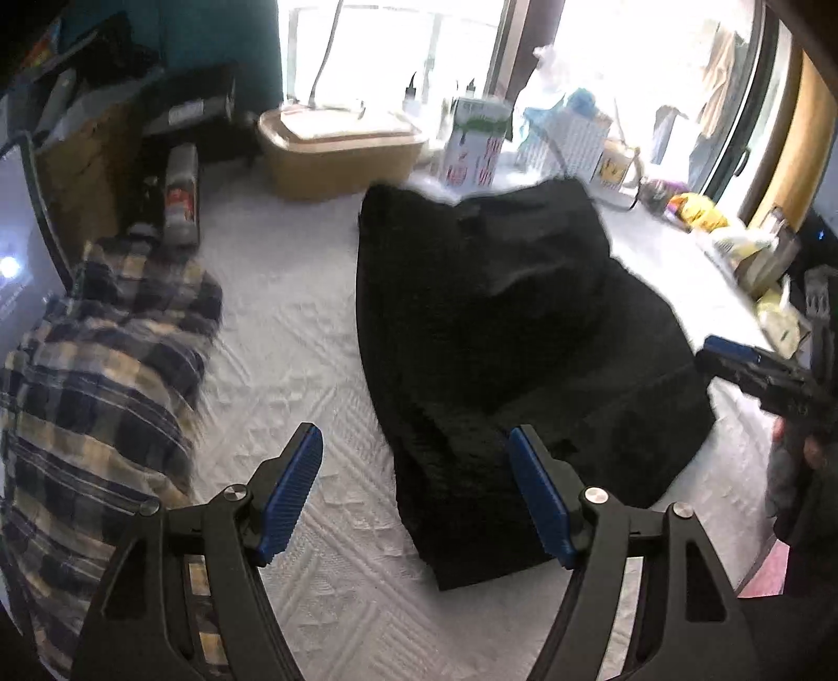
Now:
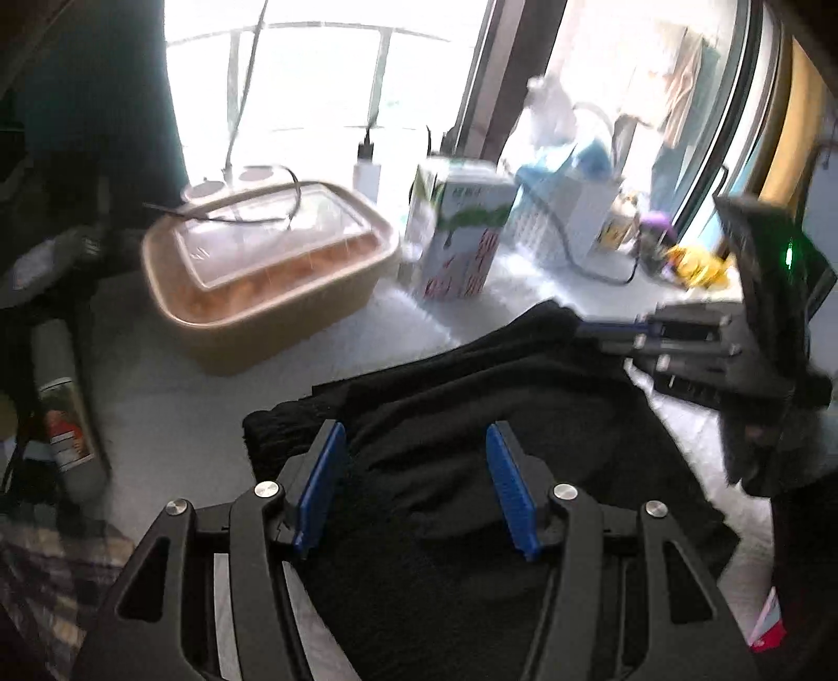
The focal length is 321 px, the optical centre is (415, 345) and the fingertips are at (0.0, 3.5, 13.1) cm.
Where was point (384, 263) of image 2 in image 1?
[420, 146]
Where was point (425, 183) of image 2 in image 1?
[447, 104]
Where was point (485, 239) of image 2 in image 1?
[490, 143]
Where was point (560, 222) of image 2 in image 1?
[557, 147]
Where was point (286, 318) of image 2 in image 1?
[350, 163]
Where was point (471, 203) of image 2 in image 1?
[476, 114]
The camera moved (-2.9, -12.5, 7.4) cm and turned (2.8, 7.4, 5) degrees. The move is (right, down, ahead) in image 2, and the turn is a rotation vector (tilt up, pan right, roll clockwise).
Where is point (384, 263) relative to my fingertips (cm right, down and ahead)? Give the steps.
Match in image 1: (420, 146)
Lens distortion: too large to triangulate
Depth by eye ≈ 19.8 cm
Right of the camera = (x − centre x) × depth ÷ focal length = (384 − 415) × 19.8 ÷ 321 = -1.9 cm
Down from the camera = (y − centre y) × depth ÷ focal length = (263 − 345) × 19.8 ÷ 321 = -5.1 cm
Offset = (right, down, depth) − fingertips = (-1.9, -5.1, 19.8) − (0.0, 3.5, 13.1) = (-1.9, -8.6, 6.7) cm
Would closing now pinch that exact spot? no
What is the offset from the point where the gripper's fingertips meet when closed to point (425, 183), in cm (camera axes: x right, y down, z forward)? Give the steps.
Match in image 1: (447, 104)
Lens distortion: too large to triangulate
Depth by eye ≈ 19.6 cm
Right of the camera ≈ 0.6 cm
Down from the camera ≈ -10.9 cm
Offset = (right, down, depth) − fingertips = (0.6, -10.9, 19.6) − (0.0, 3.5, 13.1) = (0.6, -14.4, 6.5) cm
Would closing now pinch that exact spot? no
